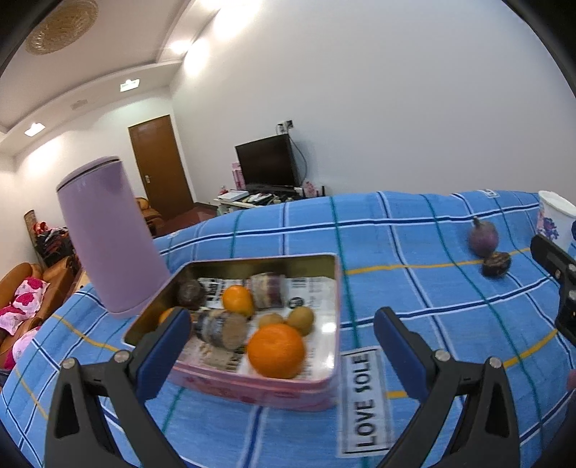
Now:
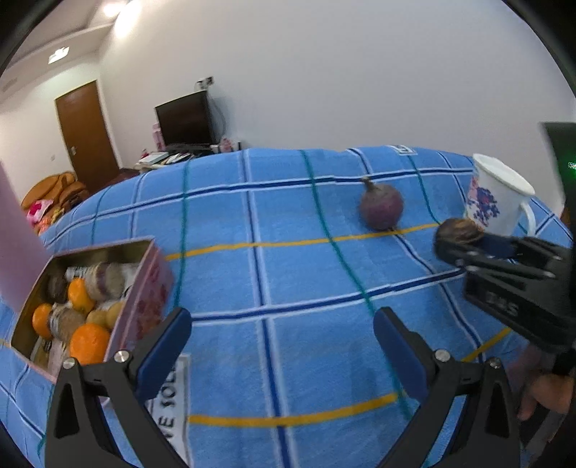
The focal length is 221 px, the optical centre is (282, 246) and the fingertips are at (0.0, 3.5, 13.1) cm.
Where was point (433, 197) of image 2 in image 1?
[513, 230]
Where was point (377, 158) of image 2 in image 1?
[474, 201]
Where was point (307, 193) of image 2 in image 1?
[433, 228]
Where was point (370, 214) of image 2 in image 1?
[479, 245]
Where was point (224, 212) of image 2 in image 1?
[374, 240]
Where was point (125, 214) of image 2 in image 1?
[273, 235]
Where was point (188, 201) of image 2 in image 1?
[340, 230]
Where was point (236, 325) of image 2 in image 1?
[412, 321]
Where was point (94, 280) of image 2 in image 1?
[264, 287]
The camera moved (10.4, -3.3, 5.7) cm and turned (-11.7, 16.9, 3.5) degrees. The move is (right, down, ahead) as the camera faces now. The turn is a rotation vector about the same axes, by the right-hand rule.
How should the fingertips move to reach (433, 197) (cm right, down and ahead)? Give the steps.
Same point in image 1: (513, 230)
Lens distortion: too large to triangulate
Depth ≈ 25.1 cm
Right of the camera ≈ 21.2 cm
Down from the camera ≈ -6.9 cm
Offset = (right, down, depth) − fingertips = (21.2, -6.9, 25.1) − (0.0, 3.5, 13.1) = (21.2, -10.4, 12.0) cm
Would closing now pinch that exact spot? no
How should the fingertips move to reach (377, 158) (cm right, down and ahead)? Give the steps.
Same point in image 1: (474, 201)
Lens distortion: too large to triangulate
Depth ≈ 26.1 cm
Right of the camera ≈ 12.8 cm
Down from the camera ≈ -11.9 cm
Offset = (right, down, depth) − fingertips = (12.8, -11.9, 26.1) − (0.0, 3.5, 13.1) = (12.8, -15.4, 13.0) cm
Would closing now pinch that exact spot? no
